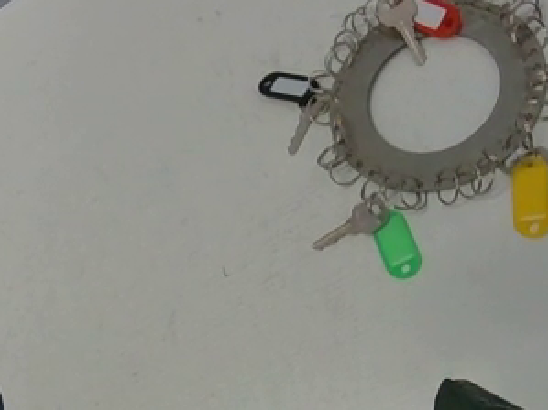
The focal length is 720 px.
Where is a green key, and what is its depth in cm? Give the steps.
Position in the image: (394, 240)
Edges: (385, 221), (410, 276)
Span in the image = √((410 - 385)² + (276 - 221)²) = 60 px
Physical span ≈ 4.0 cm
Distance from the camera = focal length · physical span / span in the image = 720 · 4.0 / 60 = 48.0 cm
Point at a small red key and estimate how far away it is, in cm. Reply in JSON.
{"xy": [440, 21], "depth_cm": 47.5}
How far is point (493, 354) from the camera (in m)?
0.413
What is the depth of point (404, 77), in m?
0.486
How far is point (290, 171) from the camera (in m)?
0.508
